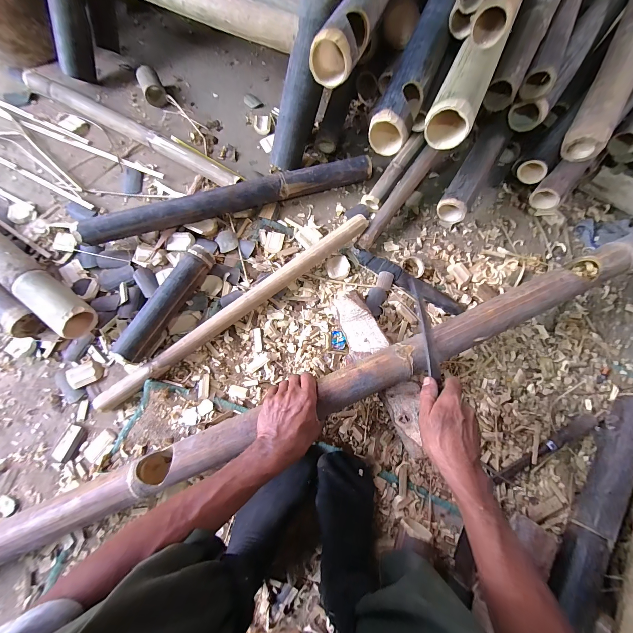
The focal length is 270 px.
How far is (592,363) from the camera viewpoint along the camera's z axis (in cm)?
56.1

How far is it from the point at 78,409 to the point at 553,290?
0.911m

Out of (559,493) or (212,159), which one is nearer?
(559,493)

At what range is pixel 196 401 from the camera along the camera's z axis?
0.522 m

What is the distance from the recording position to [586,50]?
53.8cm

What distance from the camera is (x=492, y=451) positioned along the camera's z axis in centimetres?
52.1

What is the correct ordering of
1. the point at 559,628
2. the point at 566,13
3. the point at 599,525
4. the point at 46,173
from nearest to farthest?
1. the point at 559,628
2. the point at 599,525
3. the point at 566,13
4. the point at 46,173

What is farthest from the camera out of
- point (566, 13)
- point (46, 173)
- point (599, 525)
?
point (46, 173)

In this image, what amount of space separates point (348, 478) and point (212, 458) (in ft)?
0.782

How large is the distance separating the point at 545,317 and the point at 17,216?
47.85 inches

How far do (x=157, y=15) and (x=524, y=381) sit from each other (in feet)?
4.463

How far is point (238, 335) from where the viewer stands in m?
0.564

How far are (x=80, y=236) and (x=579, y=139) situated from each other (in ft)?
3.192

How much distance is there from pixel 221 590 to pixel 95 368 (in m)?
0.476

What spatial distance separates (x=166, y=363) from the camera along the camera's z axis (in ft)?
1.709

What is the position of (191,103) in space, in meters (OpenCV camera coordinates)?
(-0.334, -0.570, 0.715)

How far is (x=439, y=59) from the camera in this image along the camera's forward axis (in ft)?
1.583

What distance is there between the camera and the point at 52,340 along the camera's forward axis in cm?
54.4

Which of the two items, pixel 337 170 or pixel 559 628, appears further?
pixel 337 170

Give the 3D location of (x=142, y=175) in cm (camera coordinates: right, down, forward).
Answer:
(-42.4, -34.3, 65.3)

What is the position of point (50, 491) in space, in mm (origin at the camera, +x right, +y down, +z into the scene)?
(-478, 315, 482)

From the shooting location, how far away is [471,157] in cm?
56.7

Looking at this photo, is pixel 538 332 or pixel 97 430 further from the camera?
pixel 538 332
